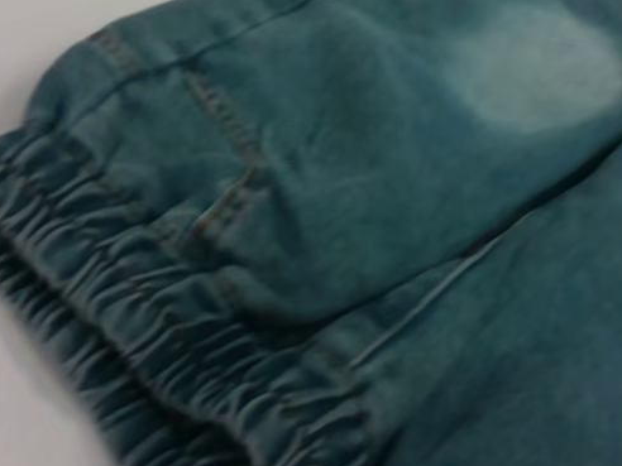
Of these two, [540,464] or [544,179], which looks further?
[544,179]

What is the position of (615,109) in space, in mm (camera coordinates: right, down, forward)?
(159, -65, 417)

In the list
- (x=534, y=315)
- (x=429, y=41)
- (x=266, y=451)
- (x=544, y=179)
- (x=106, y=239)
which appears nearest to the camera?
(x=266, y=451)

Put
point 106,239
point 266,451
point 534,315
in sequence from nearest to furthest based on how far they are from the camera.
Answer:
point 266,451 < point 106,239 < point 534,315

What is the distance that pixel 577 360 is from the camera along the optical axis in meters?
0.301

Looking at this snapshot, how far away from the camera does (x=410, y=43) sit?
0.411 m

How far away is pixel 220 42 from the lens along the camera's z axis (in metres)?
0.349

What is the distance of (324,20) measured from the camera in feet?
1.281

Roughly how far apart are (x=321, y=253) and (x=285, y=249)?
0.013 meters

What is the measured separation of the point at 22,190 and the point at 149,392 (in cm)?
8.1

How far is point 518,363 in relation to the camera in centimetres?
28.7

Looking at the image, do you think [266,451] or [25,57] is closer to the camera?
[266,451]

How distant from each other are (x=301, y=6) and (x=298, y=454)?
0.248m

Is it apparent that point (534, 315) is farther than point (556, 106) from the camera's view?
No

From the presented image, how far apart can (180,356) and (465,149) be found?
0.590 feet

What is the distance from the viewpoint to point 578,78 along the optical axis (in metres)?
0.455

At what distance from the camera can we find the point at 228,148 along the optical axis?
0.991 feet

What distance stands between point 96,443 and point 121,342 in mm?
30

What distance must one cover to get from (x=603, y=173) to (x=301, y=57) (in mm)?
146

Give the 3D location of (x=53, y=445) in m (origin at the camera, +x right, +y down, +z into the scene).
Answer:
(-0.075, 0.062, 0.220)

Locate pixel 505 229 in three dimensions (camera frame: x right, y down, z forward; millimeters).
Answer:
(78, -1, 315)

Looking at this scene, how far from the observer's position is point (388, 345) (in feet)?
0.857

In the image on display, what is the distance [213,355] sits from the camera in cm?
23.5
